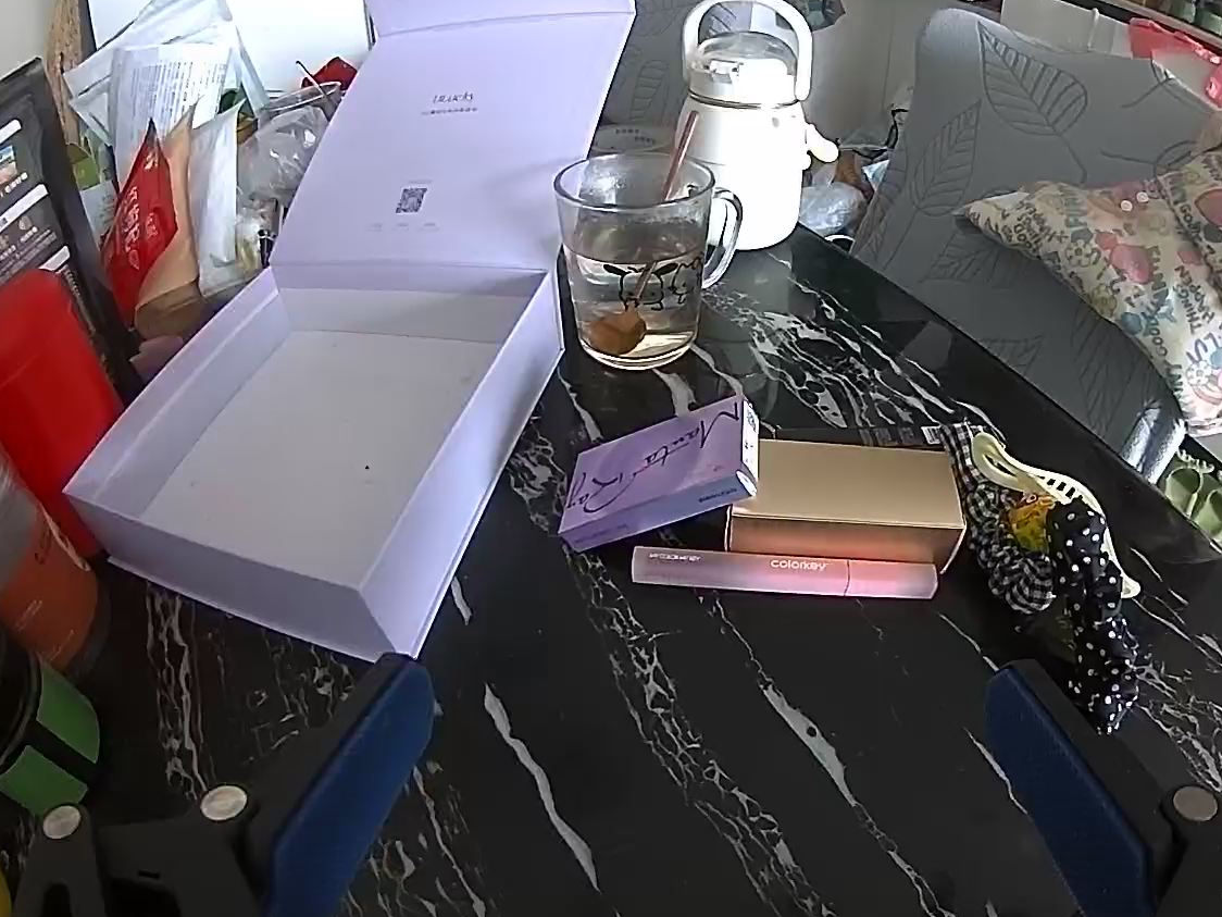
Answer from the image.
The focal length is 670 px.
the gold rectangular box camera depth ... 10.7 inches
length (the gold rectangular box) ... 3.5 inches
the gold rectangular box physical width ... 2.0 inches
